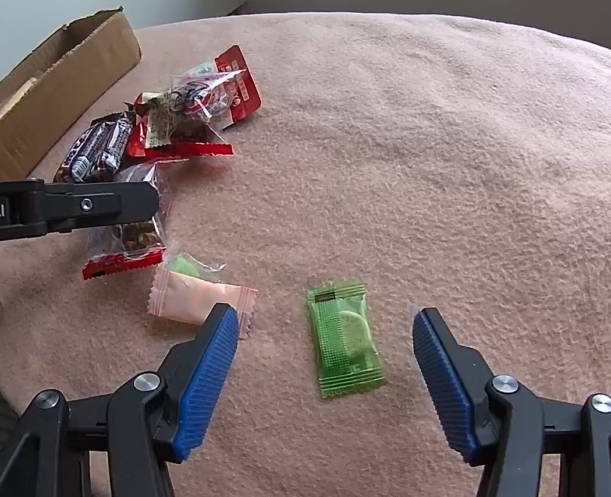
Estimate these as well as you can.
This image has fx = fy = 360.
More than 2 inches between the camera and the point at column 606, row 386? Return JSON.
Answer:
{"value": true}
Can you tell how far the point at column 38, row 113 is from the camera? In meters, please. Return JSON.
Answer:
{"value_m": 0.238}
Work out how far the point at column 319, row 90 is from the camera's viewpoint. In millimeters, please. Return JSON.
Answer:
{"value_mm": 226}
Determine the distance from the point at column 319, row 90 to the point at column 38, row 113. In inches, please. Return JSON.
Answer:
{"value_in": 9.9}
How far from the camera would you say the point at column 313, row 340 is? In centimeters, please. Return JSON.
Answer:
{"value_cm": 14.4}
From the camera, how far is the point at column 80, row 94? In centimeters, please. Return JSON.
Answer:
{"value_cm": 27.1}
